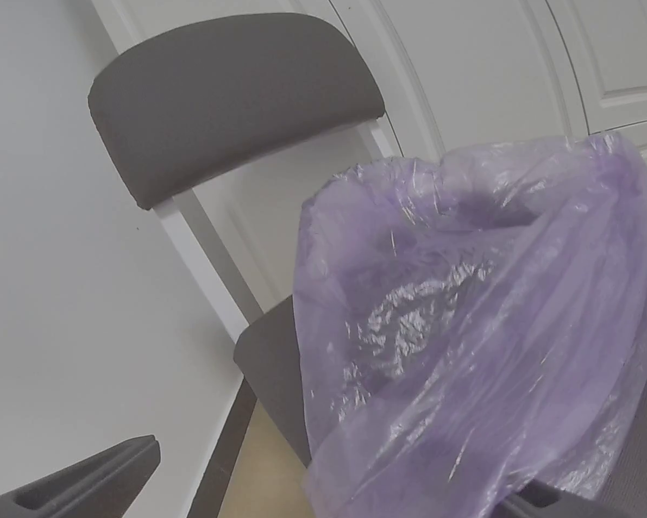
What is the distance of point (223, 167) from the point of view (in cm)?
29.3

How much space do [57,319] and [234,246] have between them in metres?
0.365

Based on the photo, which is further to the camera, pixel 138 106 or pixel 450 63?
pixel 450 63

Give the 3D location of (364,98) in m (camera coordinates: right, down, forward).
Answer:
(0.065, -0.242, 0.405)

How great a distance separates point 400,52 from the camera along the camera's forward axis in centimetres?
43.5

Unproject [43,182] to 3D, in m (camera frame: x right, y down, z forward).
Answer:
(-0.434, -0.142, 0.316)

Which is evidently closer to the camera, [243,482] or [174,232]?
[174,232]

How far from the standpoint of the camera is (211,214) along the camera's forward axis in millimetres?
558

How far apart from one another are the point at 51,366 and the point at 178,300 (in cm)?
37.5

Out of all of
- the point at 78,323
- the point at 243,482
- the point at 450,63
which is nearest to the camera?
the point at 78,323

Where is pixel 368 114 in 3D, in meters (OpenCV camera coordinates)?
(0.070, -0.219, 0.413)

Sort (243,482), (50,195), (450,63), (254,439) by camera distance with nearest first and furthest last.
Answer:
1. (50,195)
2. (450,63)
3. (243,482)
4. (254,439)

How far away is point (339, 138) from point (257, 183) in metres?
0.176

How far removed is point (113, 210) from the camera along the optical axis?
49.5cm

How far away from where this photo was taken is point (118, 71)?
23.2cm

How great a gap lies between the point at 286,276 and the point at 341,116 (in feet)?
1.125

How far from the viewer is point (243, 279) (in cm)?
59.4

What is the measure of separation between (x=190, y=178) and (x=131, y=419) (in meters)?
0.471

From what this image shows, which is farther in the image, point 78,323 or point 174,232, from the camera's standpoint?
point 78,323

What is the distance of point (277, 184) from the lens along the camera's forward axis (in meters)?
0.533

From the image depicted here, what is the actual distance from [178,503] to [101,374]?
32.2 cm

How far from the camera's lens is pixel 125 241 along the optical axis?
0.531m

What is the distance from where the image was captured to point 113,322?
0.460m
